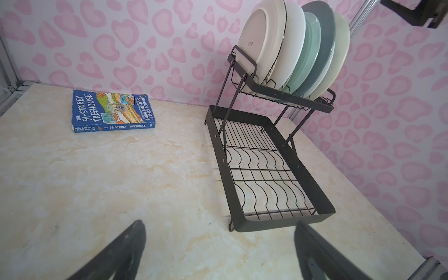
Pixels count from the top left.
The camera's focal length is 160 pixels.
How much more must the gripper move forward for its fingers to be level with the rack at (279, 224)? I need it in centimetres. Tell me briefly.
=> Around 17.7 centimeters forward.
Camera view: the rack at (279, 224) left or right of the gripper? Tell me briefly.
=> Looks like right.
